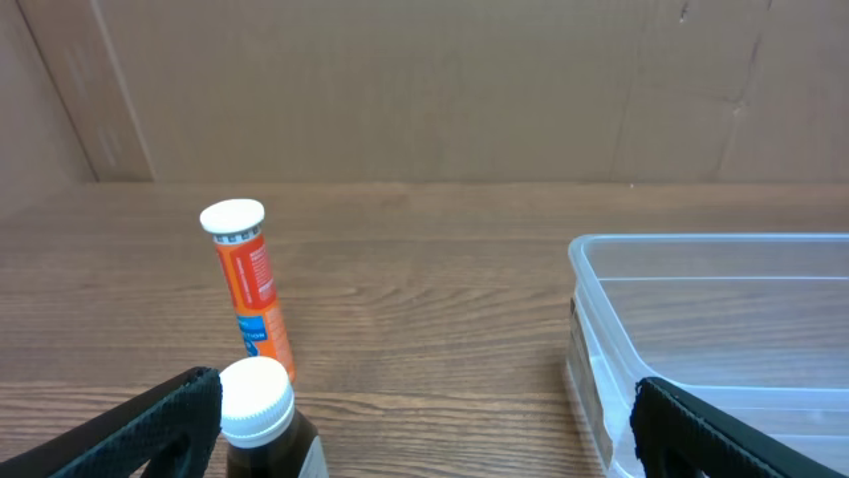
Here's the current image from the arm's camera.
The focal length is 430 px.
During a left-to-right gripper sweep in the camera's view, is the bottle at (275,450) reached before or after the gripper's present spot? before
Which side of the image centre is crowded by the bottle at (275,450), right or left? left
